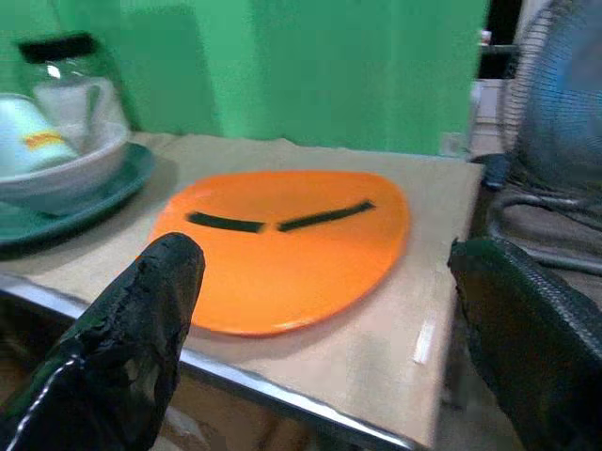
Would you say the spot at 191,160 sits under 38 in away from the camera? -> Yes.
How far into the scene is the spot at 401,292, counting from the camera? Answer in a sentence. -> The range from the camera to the spot at 401,292 is 10.2 in.
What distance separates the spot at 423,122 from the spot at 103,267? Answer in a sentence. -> A straight line from the spot at 423,122 to the spot at 103,267 would be 14.1 in long.
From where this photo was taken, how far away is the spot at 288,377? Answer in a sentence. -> The distance between the camera and the spot at 288,377 comes out to 8.4 in.
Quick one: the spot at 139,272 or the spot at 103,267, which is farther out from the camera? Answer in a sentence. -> In this photo, of the spot at 103,267 and the spot at 139,272, the more distant one is the spot at 103,267.
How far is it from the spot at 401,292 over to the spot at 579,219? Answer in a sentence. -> Taking depth into account, the spot at 401,292 and the spot at 579,219 are 26.7 in apart.
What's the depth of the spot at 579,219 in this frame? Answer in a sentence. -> From where the picture was taken, the spot at 579,219 is about 29.1 in away.
